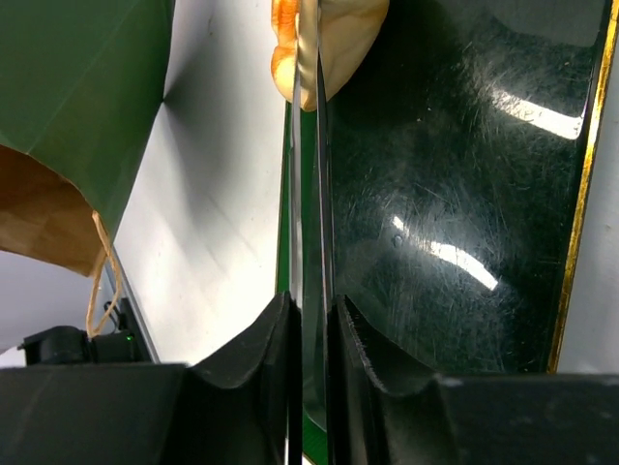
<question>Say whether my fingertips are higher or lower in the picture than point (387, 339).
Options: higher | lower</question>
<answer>higher</answer>
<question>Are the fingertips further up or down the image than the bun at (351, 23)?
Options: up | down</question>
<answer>down</answer>
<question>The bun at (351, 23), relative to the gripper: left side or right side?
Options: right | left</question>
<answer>right</answer>
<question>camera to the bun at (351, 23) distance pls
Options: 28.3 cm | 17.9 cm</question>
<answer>17.9 cm</answer>
